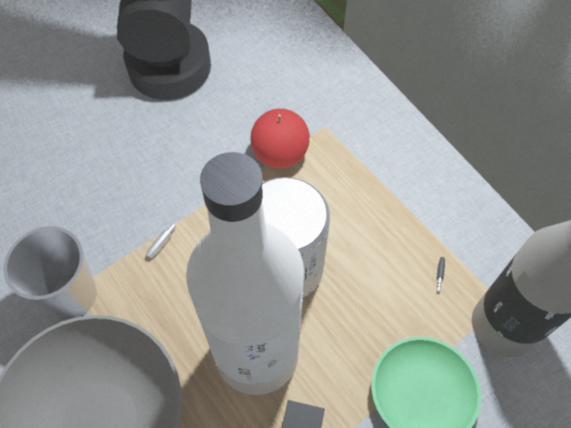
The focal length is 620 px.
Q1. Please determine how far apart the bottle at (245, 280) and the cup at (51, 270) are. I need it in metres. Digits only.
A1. 0.298

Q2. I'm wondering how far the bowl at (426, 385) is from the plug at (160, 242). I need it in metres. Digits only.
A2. 0.280

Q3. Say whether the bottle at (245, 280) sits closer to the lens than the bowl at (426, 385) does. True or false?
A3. true

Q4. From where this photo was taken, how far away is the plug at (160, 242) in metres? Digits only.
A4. 0.601

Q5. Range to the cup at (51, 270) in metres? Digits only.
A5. 0.573

